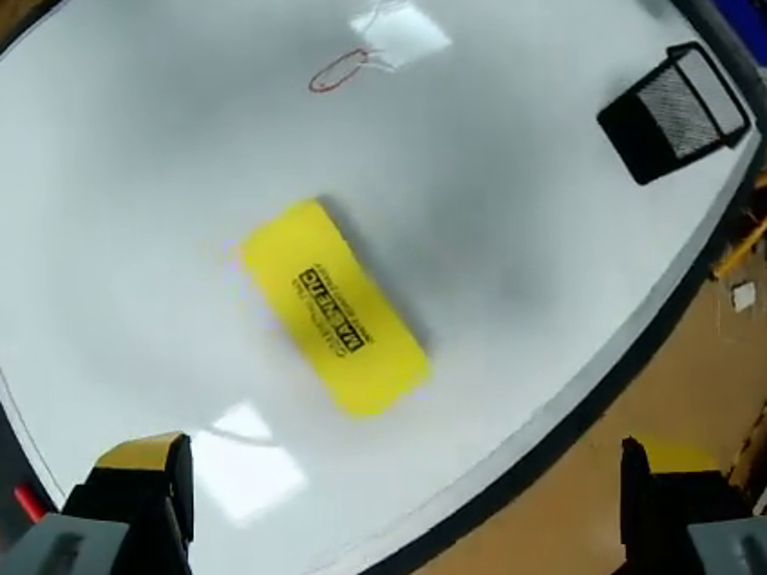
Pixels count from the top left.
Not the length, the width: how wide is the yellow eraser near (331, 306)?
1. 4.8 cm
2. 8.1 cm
1
